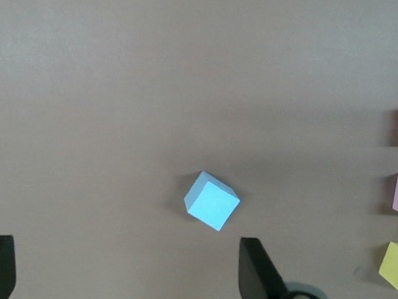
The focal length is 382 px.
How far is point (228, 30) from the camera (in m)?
0.619
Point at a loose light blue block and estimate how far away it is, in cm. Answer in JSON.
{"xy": [212, 201], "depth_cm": 58.6}
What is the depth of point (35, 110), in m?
0.636
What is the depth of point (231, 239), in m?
0.658
